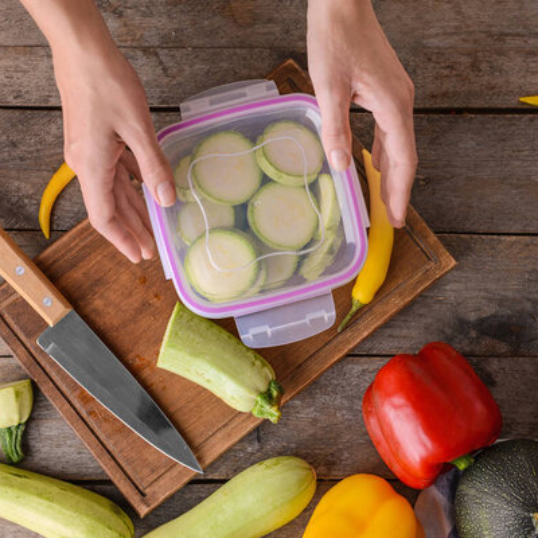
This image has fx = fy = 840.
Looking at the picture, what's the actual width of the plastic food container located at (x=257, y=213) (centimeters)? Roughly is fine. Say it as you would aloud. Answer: Fifteen centimetres.
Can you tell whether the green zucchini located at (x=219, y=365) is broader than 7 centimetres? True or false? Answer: False.
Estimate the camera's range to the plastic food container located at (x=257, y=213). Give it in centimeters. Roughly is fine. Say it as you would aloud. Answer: Fifty-nine centimetres.
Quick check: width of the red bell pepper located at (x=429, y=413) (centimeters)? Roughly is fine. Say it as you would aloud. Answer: Nine centimetres.
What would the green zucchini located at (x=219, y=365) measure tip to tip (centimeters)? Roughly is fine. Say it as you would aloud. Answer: Eleven centimetres.
